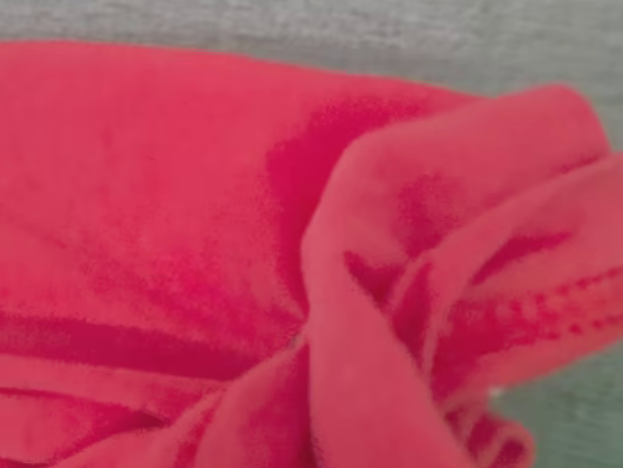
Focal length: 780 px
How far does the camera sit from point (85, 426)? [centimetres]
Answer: Its depth is about 13.5 cm.
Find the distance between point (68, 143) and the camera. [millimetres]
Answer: About 141 mm from the camera.
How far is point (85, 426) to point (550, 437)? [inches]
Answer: Straight line: 3.0 in.
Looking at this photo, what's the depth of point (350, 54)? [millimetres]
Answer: Estimated at 135 mm.
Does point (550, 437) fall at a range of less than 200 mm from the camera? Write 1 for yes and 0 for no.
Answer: 1
